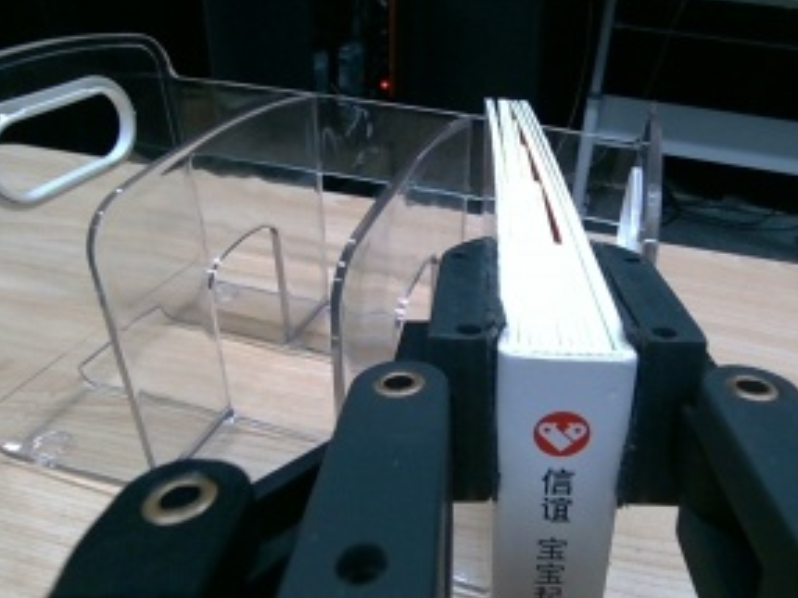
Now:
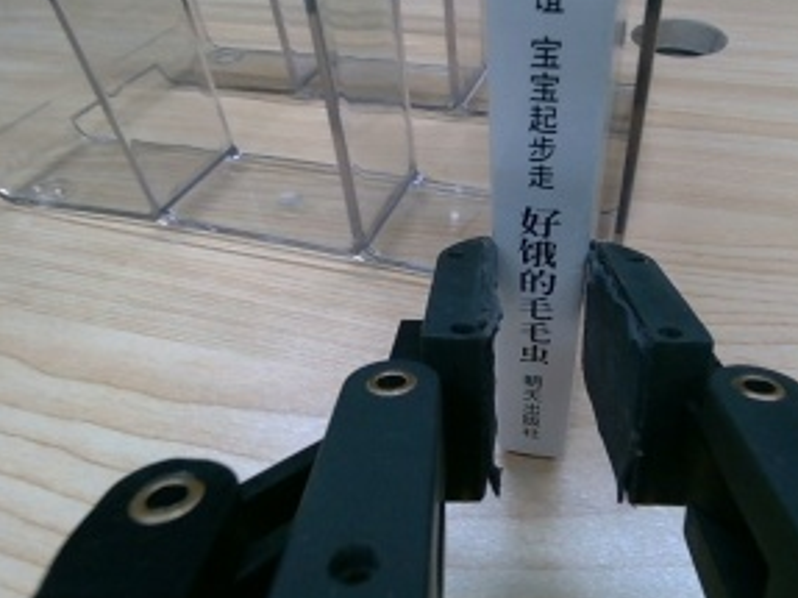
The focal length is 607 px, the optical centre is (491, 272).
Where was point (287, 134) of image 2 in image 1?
[279, 389]
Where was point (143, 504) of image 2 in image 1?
on the gripper
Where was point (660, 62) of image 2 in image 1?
hidden
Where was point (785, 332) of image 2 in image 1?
out of view
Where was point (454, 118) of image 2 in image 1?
hidden
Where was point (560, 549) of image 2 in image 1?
out of view
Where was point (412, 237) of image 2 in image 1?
hidden
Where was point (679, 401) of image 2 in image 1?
on the gripper
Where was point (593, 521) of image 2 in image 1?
out of view
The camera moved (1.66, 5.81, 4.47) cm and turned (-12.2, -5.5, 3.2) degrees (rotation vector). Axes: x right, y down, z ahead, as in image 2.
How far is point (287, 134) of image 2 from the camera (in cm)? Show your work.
Same point in image 1: (279, 389)
Lens distortion: small
Without the rotation = (279, 389) rotated by (12.2, 5.5, -3.2) degrees = (349, 266)
Disparity in y = 266 - 134 = 132 px
Pixels from centre = 266 - 272 = -6 px
Depth = (focal length * move down - pixels from centre * move ahead) / disparity = (607 * 5.81 - (-6) * 4.47) / 132 = (3526.67 - (-26.82)) / 132 = 3553.49 / 132 = 26.9 cm
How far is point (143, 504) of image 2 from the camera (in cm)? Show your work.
Same point in image 1: it moves with the camera, so can't triangulate
Estimated depth ~ 5.7 cm
